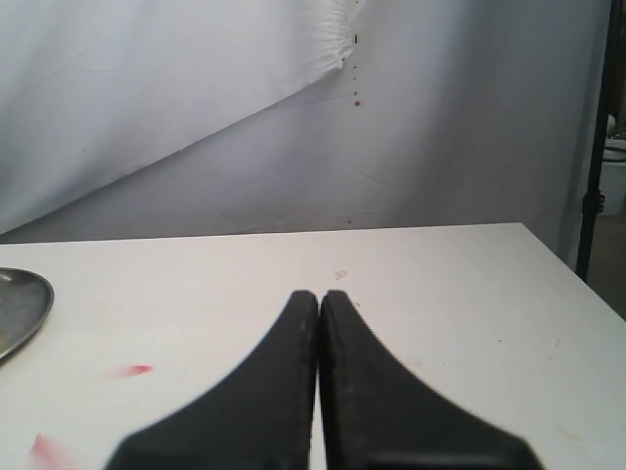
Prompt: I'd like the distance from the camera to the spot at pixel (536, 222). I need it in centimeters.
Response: 90 cm

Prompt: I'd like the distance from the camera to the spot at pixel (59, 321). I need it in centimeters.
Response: 50 cm

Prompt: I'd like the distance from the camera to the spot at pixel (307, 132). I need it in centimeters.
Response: 81 cm

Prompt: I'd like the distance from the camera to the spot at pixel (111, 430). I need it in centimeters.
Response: 37 cm

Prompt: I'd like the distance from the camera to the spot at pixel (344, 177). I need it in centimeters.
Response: 85 cm

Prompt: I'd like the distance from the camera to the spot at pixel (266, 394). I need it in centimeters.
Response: 7 cm

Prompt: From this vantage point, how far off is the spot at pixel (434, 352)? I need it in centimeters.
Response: 44 cm

